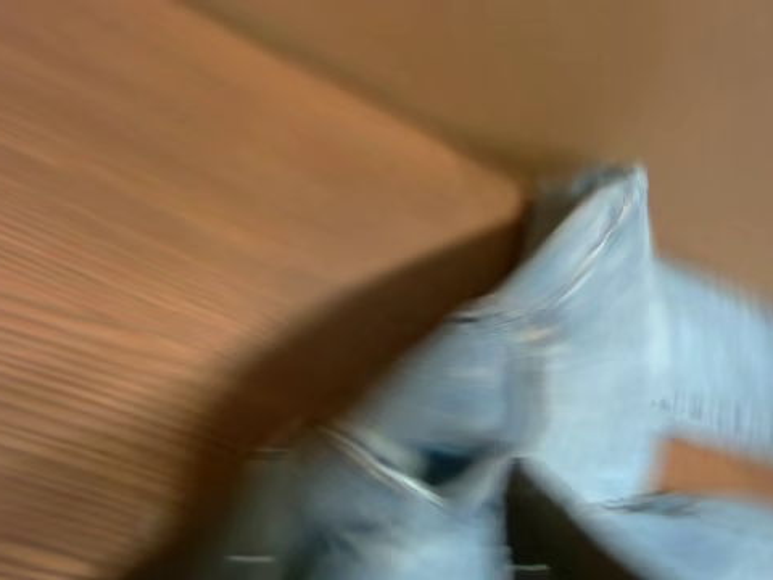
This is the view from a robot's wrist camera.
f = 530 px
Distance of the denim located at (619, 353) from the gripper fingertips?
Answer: 15.1 in
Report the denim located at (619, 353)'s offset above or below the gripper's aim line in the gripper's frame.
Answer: 6.4 in down
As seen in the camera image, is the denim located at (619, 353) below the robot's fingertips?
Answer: no
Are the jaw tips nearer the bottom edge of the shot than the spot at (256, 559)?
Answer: no
